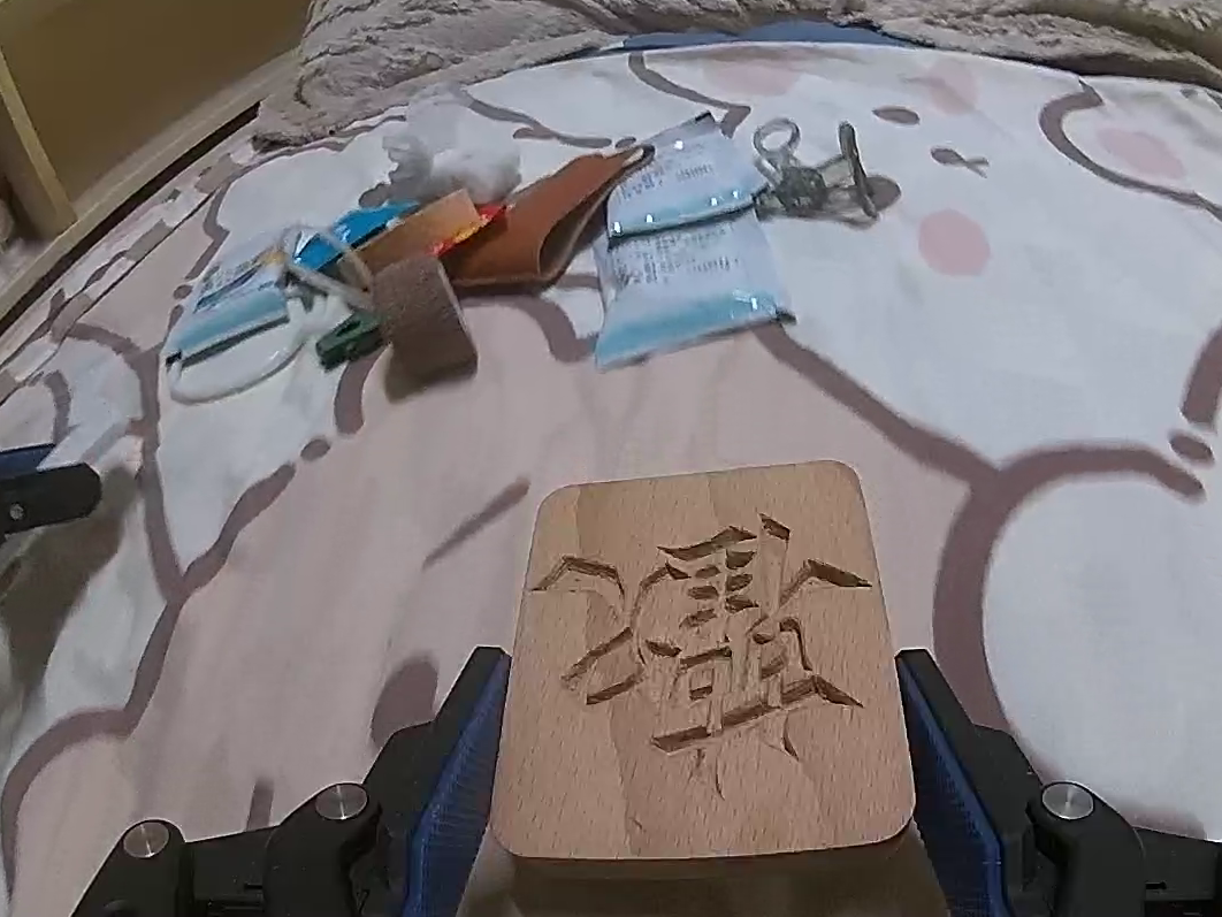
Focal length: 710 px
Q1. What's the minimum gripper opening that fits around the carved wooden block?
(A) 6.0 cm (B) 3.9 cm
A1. (A)

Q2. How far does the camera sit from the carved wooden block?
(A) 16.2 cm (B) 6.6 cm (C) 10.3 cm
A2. (C)

